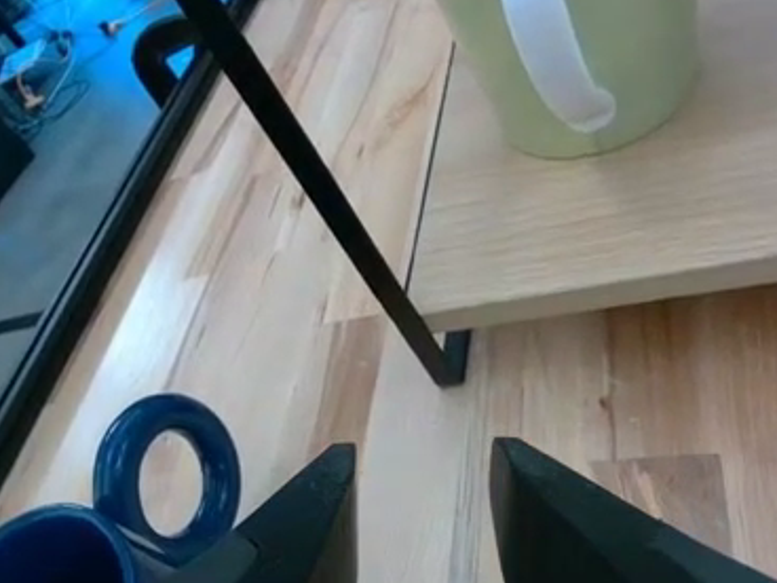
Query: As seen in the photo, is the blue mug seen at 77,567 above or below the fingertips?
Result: In the photo, the blue mug seen at 77,567 is below the fingertips.
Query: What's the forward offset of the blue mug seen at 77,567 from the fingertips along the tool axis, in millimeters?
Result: Roughly 83 mm ahead of the tips.
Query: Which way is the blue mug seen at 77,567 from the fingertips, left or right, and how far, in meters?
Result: Something like 0.100 m to the left.
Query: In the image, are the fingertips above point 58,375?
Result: No.
